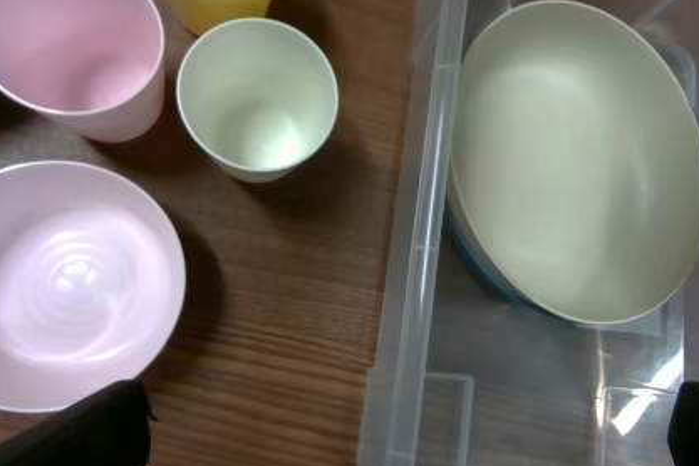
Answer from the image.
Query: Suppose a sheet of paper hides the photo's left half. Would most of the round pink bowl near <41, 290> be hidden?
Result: Yes
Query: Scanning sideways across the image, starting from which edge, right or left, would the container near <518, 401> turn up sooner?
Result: Right
